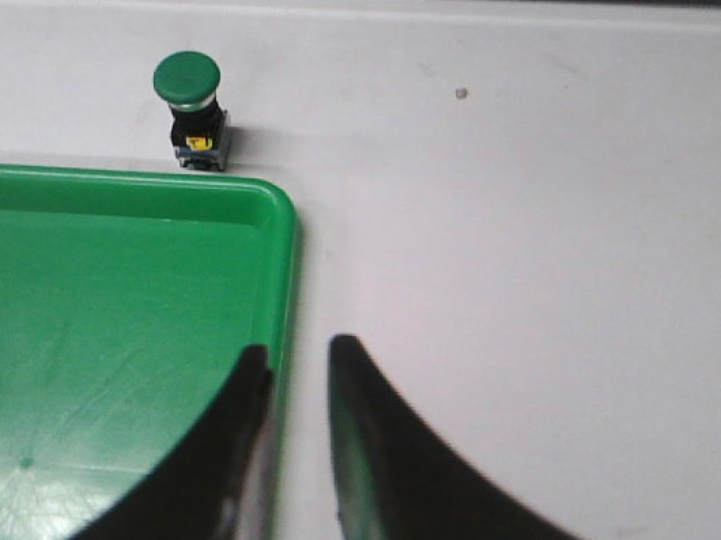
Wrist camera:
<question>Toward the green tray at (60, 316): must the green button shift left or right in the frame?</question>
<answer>left</answer>
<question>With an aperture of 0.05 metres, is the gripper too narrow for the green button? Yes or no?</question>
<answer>No.</answer>
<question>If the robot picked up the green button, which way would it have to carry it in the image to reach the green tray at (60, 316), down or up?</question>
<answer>down</answer>
